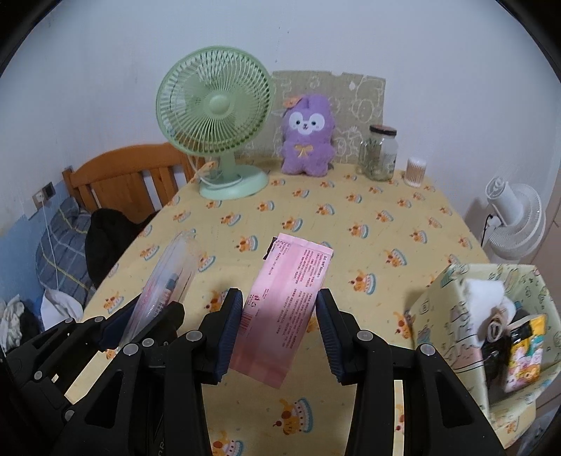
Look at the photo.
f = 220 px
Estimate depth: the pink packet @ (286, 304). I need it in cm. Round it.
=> 12 centimetres
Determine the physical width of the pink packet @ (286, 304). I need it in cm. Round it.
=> 4 centimetres
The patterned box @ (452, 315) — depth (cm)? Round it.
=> 13 centimetres
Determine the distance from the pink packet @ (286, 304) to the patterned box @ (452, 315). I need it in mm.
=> 141 millimetres
